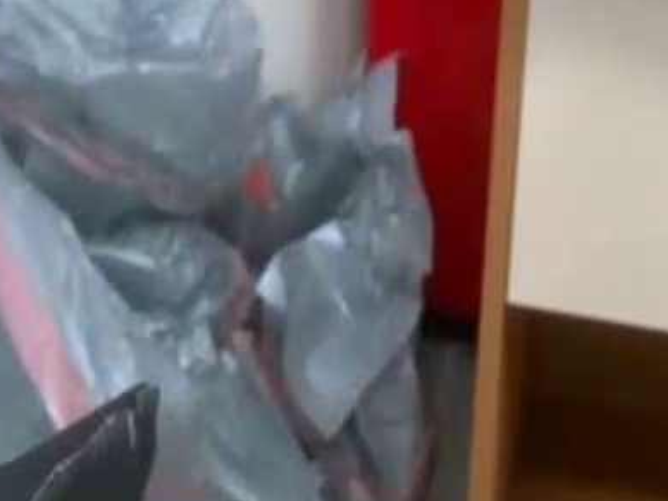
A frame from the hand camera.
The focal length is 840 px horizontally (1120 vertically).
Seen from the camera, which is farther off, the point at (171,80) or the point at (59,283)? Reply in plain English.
It would be the point at (171,80).
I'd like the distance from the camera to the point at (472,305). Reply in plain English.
94.5 cm from the camera.
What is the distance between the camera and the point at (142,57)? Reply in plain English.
78.4 cm.
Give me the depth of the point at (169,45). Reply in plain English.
Depth: 83.5 cm.
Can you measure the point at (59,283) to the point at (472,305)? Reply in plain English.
It's about 51.2 cm.
